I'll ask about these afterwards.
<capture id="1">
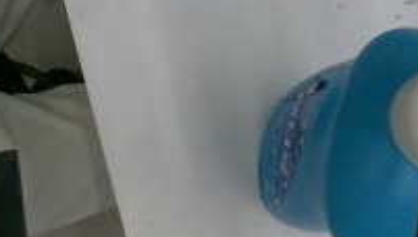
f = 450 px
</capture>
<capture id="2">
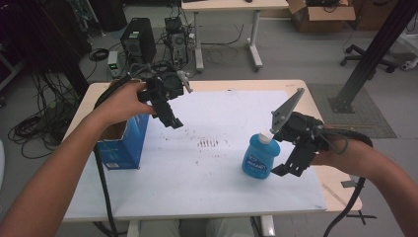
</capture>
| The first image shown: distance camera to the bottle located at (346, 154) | 6.1 inches |
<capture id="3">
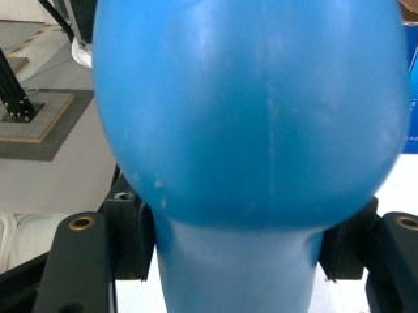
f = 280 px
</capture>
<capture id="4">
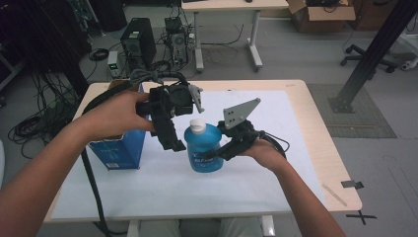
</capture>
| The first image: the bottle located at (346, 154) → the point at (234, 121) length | 6.5 inches |
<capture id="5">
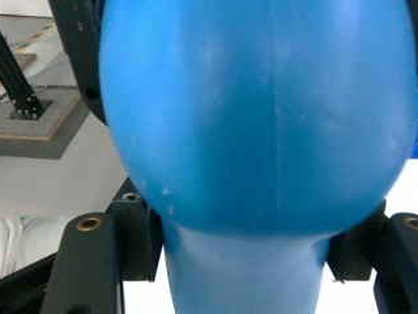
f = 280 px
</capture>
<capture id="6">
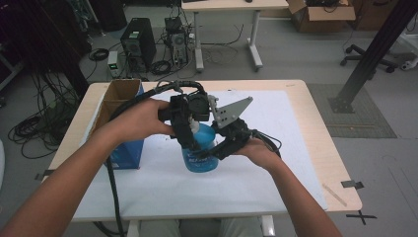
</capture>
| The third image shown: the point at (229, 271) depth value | 2.6 inches |
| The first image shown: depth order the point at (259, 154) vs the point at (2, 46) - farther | the point at (2, 46) |
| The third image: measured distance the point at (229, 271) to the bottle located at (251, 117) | 1.6 inches |
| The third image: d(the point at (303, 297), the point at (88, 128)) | 59.2 inches |
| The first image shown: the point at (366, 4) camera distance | 13.0 inches |
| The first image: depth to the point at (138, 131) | 12.3 inches |
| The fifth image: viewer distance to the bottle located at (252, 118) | 1.7 inches |
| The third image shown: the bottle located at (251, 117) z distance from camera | 1.7 inches |
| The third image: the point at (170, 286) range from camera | 3.3 inches |
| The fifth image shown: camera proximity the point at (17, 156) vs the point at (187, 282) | the point at (187, 282) |
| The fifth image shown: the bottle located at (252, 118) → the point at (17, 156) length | 60.5 inches |
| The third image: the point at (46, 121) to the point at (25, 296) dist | 62.4 inches |
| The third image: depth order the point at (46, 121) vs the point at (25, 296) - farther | the point at (46, 121) |
